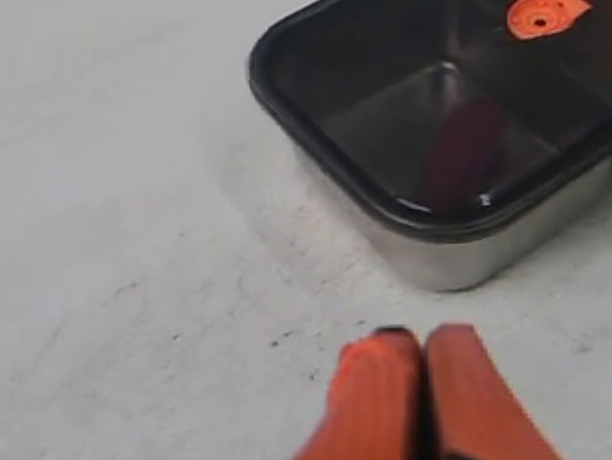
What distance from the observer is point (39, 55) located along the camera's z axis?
50.8 centimetres

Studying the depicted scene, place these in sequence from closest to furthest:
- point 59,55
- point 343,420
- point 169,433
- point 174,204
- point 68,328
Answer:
point 343,420 → point 169,433 → point 68,328 → point 174,204 → point 59,55

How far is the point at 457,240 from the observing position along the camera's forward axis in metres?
0.33

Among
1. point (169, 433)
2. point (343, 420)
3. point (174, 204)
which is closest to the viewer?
point (343, 420)

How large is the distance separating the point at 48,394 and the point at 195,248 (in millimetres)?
84

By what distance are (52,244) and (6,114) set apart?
94 millimetres

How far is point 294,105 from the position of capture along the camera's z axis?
378mm

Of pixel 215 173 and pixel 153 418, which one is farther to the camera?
pixel 215 173

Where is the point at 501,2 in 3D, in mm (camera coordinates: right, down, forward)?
(97, -113, 436)

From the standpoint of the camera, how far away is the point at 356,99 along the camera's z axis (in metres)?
0.45

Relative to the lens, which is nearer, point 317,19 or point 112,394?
point 112,394

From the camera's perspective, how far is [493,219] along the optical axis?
33.1cm

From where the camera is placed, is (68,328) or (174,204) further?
(174,204)

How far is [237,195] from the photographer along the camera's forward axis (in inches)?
17.09

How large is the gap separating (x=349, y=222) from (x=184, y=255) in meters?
0.07

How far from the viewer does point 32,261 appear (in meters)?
0.42

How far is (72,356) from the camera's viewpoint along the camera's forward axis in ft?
1.28

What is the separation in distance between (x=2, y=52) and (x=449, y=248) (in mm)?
294

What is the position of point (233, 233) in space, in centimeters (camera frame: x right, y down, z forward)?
(-3.3, 0.1, 42.0)

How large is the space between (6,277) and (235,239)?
99mm

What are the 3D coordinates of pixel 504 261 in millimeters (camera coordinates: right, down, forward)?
(85, 14, 382)

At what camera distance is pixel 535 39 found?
0.39m

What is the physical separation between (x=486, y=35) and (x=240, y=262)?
0.547 feet
